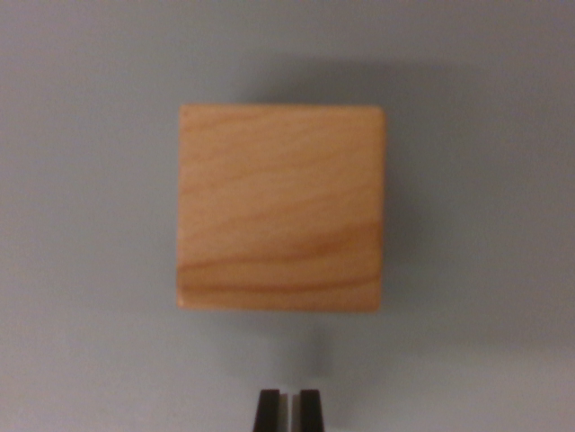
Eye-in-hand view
the surface at (475, 152) observed depth	15.9 cm
the surface at (525, 401) distance to camera	16.3 cm
estimated 3D distance, the surface at (142, 51) to the surface at (475, 152)	10.0 cm
the surface at (553, 22) distance to camera	15.7 cm
depth of the surface at (142, 51)	15.7 cm
the surface at (341, 283) vs the surface at (130, 252) nearer	the surface at (341, 283)
range to the surface at (432, 309)	16.2 cm
